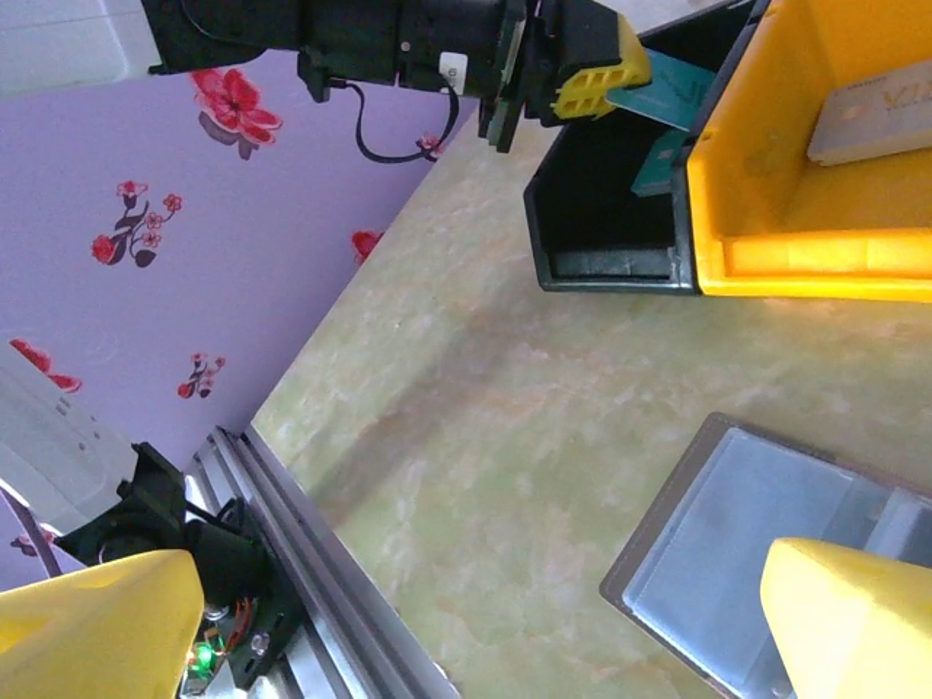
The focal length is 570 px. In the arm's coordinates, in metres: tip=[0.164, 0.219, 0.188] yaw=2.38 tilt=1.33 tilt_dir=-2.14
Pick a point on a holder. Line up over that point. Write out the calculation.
Holder: at (757, 540)
Where the gripper would land: below the picture
Gap right in the picture ≈ 0.009 m
Gap up in the picture ≈ 0.071 m
Picture right, in the arm's axes = (cos(yaw), sin(yaw)) = (cos(2.38), sin(2.38)) = (-0.724, 0.690)
Picture up, in the arm's axes = (-sin(yaw), cos(yaw)) = (-0.690, -0.724)
Move = gap right × picture right + gap up × picture up = 0.009 × (-0.724, 0.690) + 0.071 × (-0.690, -0.724) = (-0.056, -0.045) m
Goal = tip + move = (0.164, 0.219) + (-0.056, -0.045) = (0.108, 0.174) m
Distance to move = √((-0.056)² + (-0.045)²) = 0.072 m
Lined up before the move (within 0.02 m)? 0.072 ≥ 0.02, so no
